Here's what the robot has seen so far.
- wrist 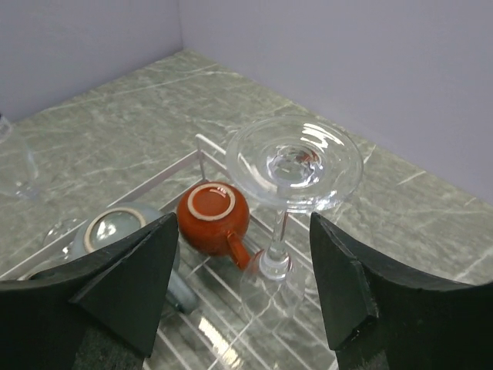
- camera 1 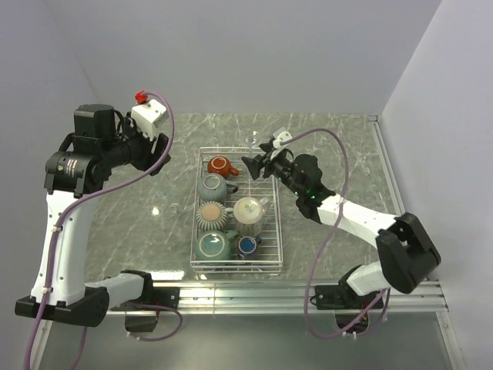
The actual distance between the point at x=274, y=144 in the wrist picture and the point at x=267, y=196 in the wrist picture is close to 3.4 cm.
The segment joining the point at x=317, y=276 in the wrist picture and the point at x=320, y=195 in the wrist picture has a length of 3.6 cm.
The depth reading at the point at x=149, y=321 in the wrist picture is 11.0 cm.
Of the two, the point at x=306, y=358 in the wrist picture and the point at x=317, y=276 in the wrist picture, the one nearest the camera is the point at x=317, y=276 in the wrist picture.
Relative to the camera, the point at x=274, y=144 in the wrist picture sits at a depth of 16.1 cm.
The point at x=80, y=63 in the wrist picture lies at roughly 62.7 cm from the camera.
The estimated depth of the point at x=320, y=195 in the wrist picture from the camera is 14.0 cm.
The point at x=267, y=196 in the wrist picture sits 14.0 cm from the camera.
